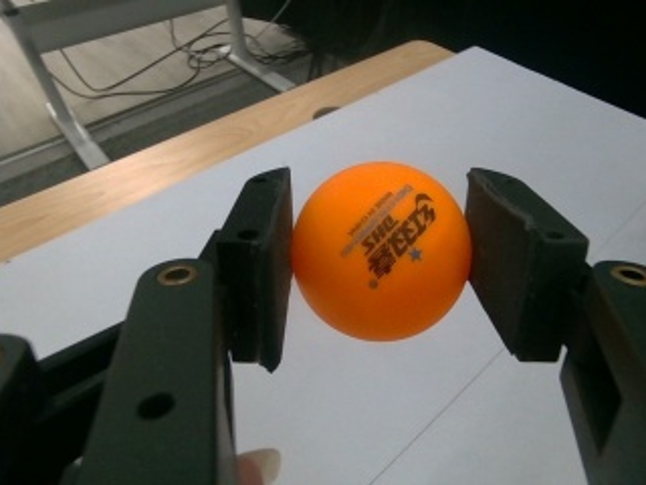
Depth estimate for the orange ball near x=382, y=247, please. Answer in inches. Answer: Depth: 3.9 in.
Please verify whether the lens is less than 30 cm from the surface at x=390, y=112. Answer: No
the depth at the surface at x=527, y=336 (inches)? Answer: It's about 3.4 in away.
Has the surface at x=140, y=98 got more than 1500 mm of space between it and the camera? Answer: Yes
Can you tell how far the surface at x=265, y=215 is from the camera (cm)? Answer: Estimated at 9.2 cm.
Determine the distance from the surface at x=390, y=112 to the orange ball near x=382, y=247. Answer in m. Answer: Straight line: 0.430 m.
